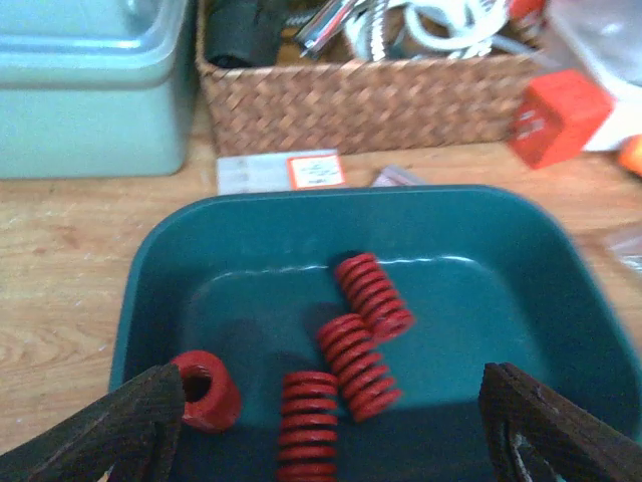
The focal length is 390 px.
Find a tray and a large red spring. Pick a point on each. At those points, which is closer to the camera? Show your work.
Tray: at (231, 278), depth ≈ 26.0 cm
Large red spring: at (344, 338), depth ≈ 21.7 cm
Depths: 21.7 < 26.0
Answer: large red spring
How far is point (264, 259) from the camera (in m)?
0.260
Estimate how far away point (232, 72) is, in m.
0.257
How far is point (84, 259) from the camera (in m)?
0.265
